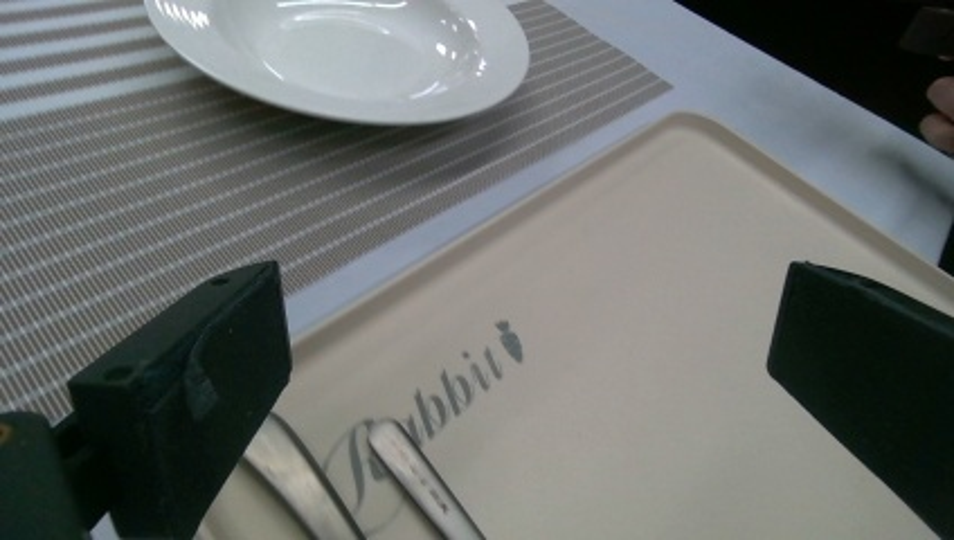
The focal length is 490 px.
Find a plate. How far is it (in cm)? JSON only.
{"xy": [388, 61], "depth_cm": 31.2}
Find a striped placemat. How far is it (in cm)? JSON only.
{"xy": [174, 183], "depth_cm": 22.1}
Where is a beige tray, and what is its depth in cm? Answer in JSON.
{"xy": [633, 435], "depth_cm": 19.8}
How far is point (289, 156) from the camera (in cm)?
24.9
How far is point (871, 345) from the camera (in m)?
0.07
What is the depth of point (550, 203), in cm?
26.7
